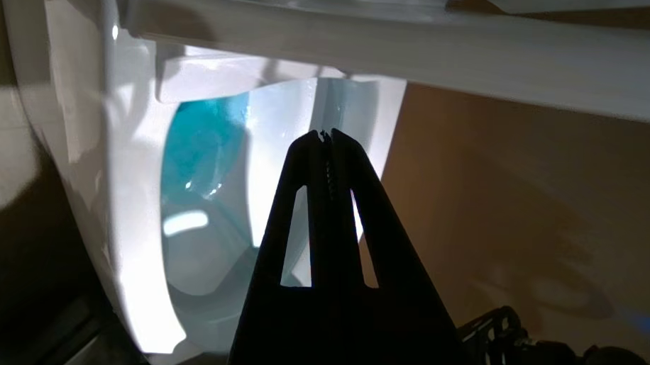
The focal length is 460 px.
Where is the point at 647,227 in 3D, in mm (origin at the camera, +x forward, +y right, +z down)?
(652, 425, 59)

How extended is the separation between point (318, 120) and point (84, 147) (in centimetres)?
33.1

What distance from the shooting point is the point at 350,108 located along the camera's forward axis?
0.59 meters

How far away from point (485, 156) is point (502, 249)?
0.516 feet

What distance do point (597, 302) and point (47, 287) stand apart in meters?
0.88

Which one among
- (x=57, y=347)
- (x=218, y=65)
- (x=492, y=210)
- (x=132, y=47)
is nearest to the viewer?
(x=132, y=47)

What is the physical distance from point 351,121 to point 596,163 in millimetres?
358

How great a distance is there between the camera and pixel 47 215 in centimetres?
72.4

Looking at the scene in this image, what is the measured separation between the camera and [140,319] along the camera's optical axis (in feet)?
1.37

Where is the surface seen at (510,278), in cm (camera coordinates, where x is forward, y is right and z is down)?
(79.2, 30.1, 15.6)

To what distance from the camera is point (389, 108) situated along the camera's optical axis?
60.1cm

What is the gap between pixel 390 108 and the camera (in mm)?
601

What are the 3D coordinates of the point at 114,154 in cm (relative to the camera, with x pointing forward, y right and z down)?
(34.3, -16.3, -2.2)

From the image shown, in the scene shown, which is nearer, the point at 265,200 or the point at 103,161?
the point at 103,161

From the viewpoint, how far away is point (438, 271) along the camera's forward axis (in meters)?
0.88

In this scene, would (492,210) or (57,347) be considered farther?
(492,210)

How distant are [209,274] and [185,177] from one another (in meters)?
0.15

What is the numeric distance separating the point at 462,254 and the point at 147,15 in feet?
2.35

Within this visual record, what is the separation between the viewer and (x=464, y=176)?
81.6cm

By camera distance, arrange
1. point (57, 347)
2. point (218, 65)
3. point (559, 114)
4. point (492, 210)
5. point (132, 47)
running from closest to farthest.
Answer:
point (132, 47) → point (218, 65) → point (57, 347) → point (559, 114) → point (492, 210)

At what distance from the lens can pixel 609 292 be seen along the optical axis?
2.288ft

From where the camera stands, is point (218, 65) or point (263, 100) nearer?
point (218, 65)

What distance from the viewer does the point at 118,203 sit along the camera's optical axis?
36.2 cm
